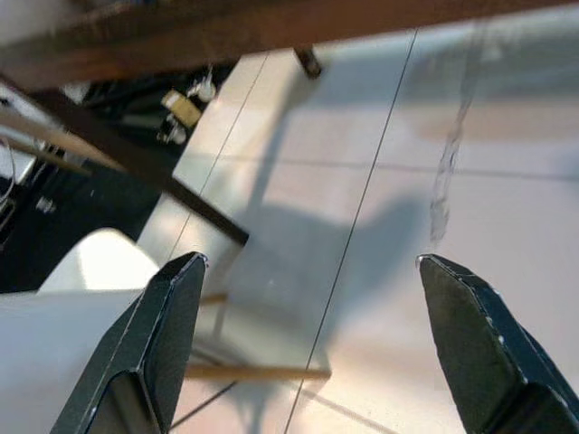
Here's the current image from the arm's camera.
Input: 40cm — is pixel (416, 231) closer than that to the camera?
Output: No
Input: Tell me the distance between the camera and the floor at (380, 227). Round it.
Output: The depth is 86cm.
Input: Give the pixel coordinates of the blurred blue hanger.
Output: There isn't a blurred blue hanger in this view.
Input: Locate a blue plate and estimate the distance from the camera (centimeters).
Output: There isn't a blue plate in this view.
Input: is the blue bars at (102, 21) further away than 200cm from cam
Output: I can't spot any blue bars.
